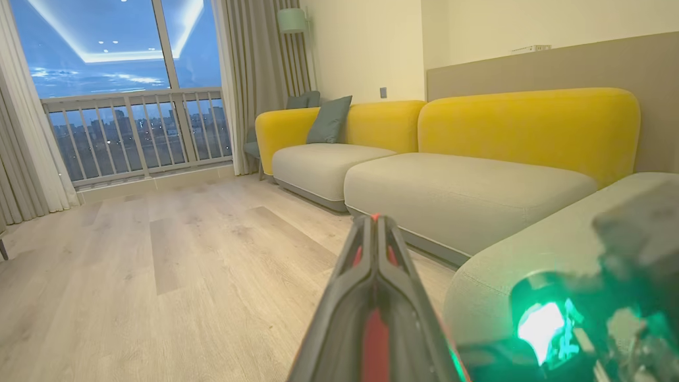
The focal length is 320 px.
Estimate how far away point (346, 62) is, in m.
3.421
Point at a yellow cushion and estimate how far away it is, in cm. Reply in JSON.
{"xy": [566, 129], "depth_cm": 143.9}
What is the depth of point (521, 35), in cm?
223.2
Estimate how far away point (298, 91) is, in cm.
401.1
